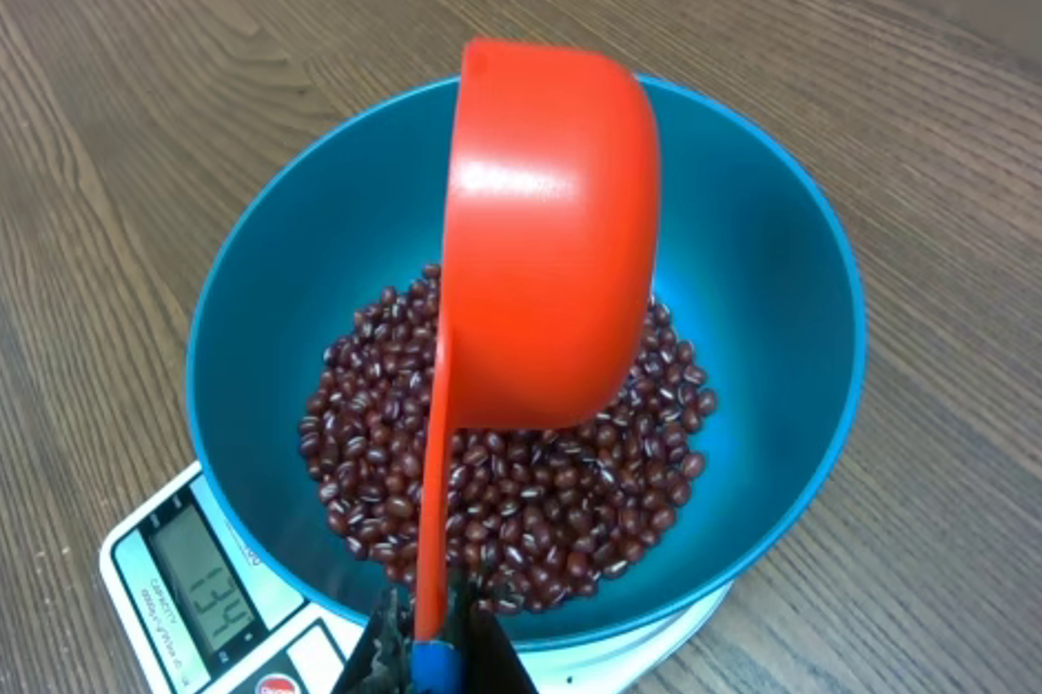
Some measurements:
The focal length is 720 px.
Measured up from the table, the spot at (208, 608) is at 18 mm.
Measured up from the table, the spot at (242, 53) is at 0 mm.
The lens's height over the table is 251 mm.
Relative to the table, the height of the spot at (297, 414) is 61 mm.
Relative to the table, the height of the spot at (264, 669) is 19 mm.
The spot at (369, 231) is 71 mm above the table.
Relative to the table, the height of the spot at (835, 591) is 0 mm.
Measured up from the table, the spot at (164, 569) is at 16 mm.
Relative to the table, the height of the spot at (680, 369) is 48 mm.
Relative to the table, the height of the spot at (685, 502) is 47 mm.
